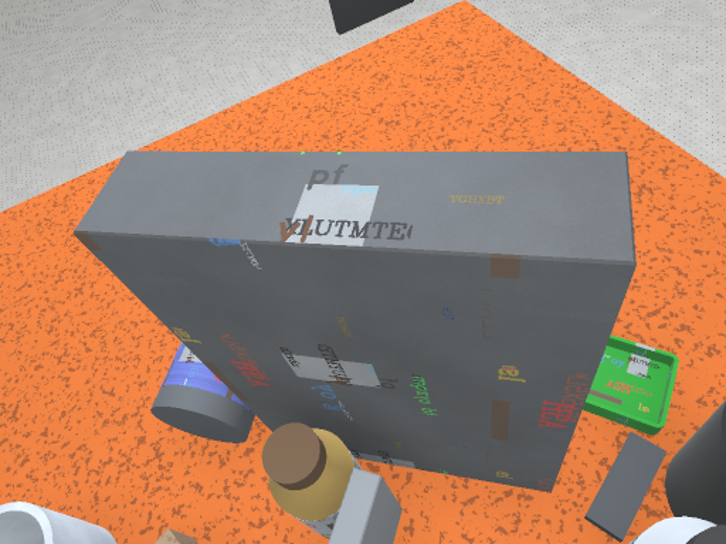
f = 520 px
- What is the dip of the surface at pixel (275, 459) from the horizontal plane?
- 0 deg
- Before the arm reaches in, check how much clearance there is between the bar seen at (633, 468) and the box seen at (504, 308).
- 2.2 cm
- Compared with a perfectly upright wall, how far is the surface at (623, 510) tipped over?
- 90 deg
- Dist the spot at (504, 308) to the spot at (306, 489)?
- 15.8 cm
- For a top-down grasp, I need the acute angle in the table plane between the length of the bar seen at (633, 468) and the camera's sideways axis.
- 51 deg
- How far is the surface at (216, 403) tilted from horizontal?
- 40 deg
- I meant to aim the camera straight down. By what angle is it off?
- 37 deg
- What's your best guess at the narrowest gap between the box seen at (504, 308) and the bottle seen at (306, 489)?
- 0.6 cm
